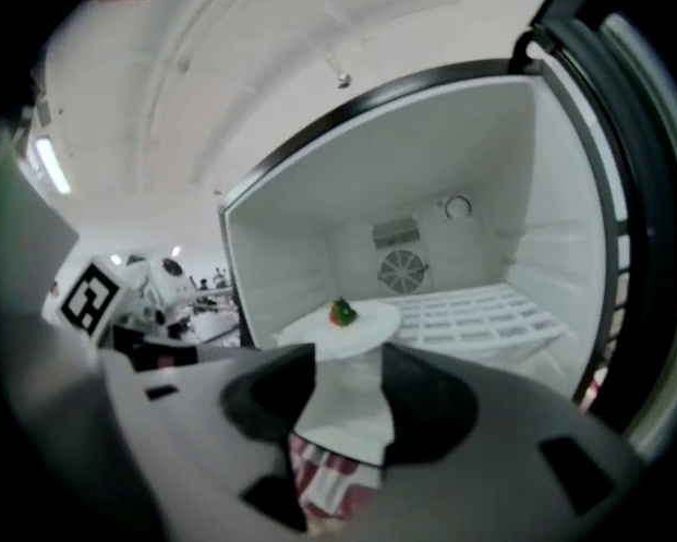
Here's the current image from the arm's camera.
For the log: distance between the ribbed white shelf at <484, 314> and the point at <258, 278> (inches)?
11.9in
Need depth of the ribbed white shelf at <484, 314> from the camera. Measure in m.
0.144m
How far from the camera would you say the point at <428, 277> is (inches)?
10.9in
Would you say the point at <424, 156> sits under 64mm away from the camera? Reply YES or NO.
NO
